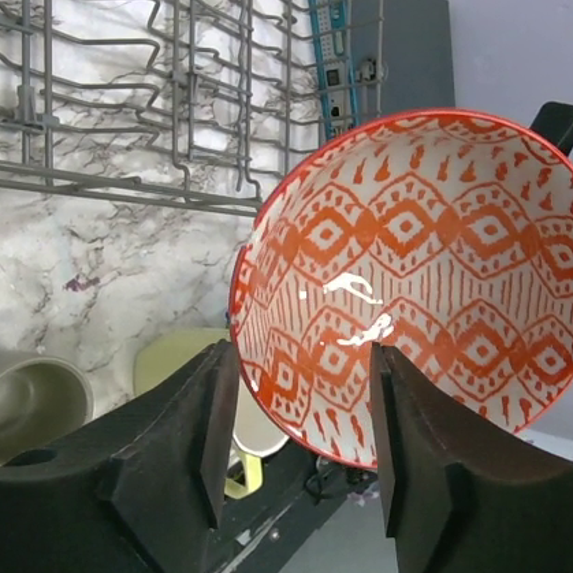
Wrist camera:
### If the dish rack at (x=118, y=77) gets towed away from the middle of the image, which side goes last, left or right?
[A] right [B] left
[A]

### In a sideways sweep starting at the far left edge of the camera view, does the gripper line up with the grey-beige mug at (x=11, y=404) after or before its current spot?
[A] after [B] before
[B]

